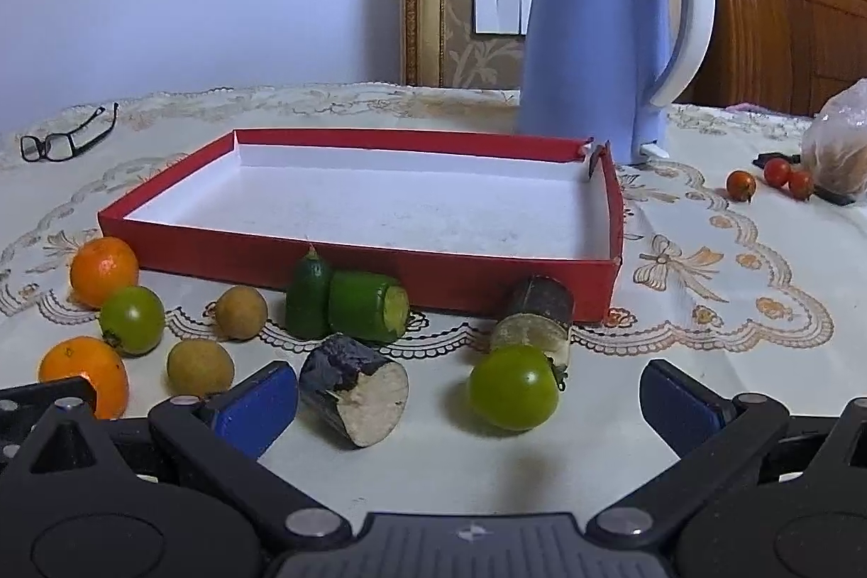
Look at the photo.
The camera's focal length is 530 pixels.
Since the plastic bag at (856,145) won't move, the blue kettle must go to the right in the image to meet it.
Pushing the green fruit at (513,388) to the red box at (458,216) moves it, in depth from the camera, farther
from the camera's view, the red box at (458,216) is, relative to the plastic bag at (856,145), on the left.
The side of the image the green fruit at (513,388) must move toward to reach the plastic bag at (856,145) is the right.
